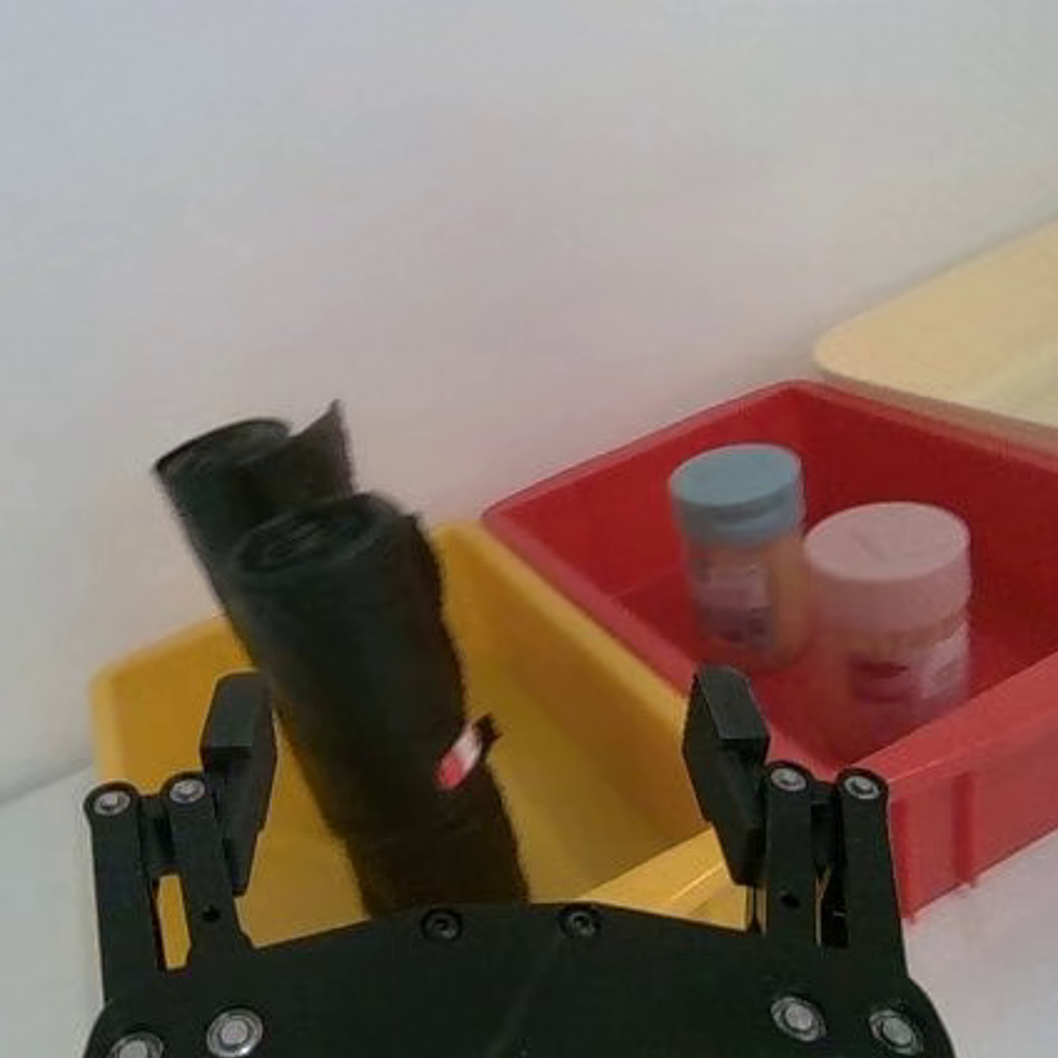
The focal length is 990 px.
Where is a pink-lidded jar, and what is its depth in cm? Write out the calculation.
Position in the image: (889, 562)
Endpoints: (817, 633), (966, 624)
Span in the image = sqrt((966 - 817)^2 + (633 - 624)^2) = 149 px
Physical span: about 4.5 cm
Depth = focal length * physical span / span in the image = 990 * 4.5 / 149 = 29.9 cm
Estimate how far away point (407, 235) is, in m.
0.45
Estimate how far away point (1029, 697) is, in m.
0.26
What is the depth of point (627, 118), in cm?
46.6
